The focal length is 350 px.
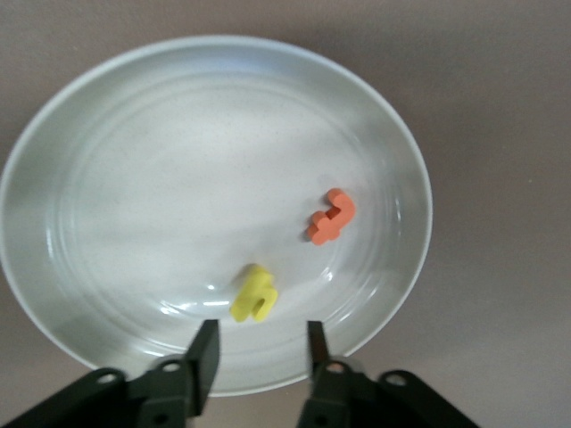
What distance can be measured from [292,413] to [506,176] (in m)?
0.230

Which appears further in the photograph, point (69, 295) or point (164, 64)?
point (69, 295)

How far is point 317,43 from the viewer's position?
0.485 ft

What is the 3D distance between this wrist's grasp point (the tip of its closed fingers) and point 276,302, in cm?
4.6

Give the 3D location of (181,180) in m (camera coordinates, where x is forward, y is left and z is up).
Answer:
(0.164, 0.050, 0.017)

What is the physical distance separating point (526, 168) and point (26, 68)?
0.823 feet

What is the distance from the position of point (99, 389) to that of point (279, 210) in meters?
0.108

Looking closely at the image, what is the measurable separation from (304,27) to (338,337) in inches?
6.80

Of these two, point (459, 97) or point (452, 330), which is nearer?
point (459, 97)

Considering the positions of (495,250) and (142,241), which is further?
(495,250)

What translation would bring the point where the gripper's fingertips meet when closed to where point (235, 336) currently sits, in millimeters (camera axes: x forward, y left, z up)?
(50, 22, -16)

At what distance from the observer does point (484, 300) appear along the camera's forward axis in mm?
247

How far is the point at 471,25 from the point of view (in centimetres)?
15.5

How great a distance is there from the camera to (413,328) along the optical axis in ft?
0.813

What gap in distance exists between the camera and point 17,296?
0.151 m

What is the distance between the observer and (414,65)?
0.523 feet

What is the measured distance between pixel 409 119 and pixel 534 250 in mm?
140

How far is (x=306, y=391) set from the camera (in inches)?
10.33

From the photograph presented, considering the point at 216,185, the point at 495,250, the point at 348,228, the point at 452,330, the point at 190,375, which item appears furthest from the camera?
the point at 452,330

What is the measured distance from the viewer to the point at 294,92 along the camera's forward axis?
0.147 meters

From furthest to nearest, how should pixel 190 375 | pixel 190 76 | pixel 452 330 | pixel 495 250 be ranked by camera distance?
pixel 452 330
pixel 495 250
pixel 190 76
pixel 190 375

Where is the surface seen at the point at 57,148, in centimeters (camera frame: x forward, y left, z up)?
(13.4, 9.0, 2.6)

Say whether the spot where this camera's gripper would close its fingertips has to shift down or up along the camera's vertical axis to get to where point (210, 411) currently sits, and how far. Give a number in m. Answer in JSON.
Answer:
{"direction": "down", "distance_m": 0.086}

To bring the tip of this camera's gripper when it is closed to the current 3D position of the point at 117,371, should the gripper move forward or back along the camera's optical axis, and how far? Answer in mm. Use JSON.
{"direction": "back", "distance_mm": 51}

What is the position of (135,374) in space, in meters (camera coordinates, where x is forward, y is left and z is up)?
(0.194, 0.087, -0.091)

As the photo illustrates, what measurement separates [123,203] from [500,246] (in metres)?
0.227

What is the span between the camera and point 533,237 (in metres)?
0.225
